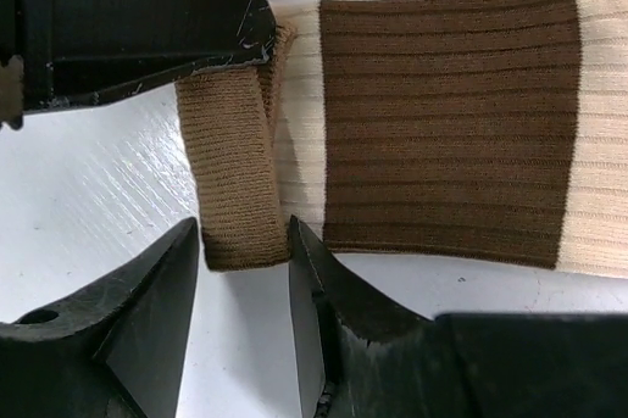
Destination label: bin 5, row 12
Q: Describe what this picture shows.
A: Black gripper fingers are around a folded piece of tan ribbed fabric, next to brown and cream striped knit fabric on a white surface.
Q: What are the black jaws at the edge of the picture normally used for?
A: They are used for gripping and picking up objects.
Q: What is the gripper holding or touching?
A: A folded strip of tan ribbed fabric
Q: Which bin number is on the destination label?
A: The destination label says bin 5.
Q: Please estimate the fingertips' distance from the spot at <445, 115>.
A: 6.9cm.
